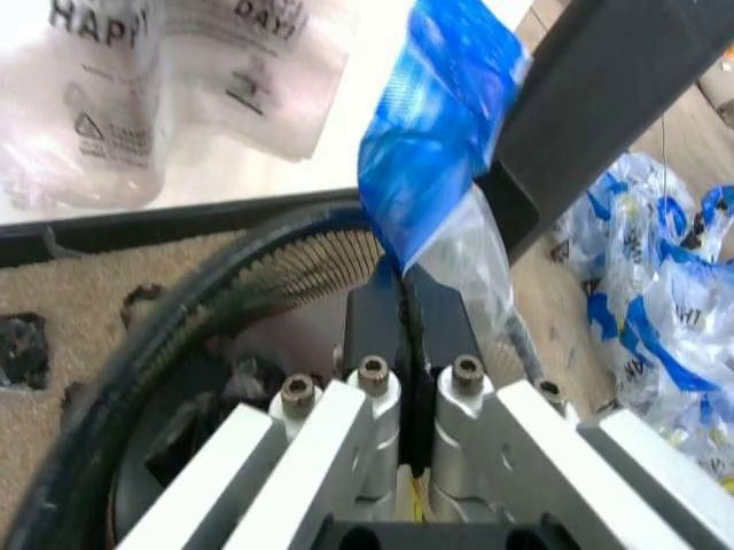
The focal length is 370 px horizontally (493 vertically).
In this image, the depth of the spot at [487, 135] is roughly 0.134 m.
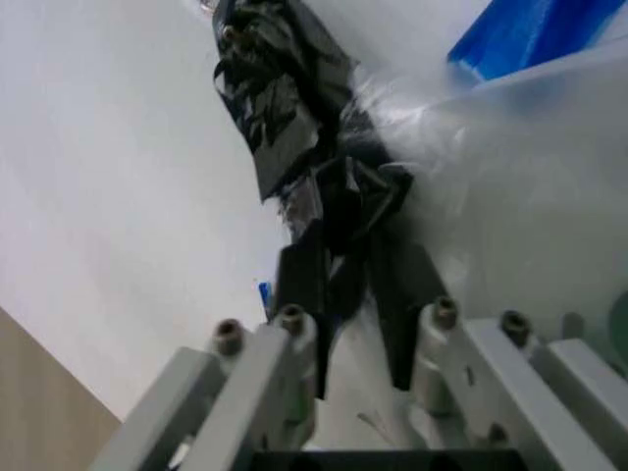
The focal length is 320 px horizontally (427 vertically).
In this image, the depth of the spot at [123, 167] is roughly 0.266 m.
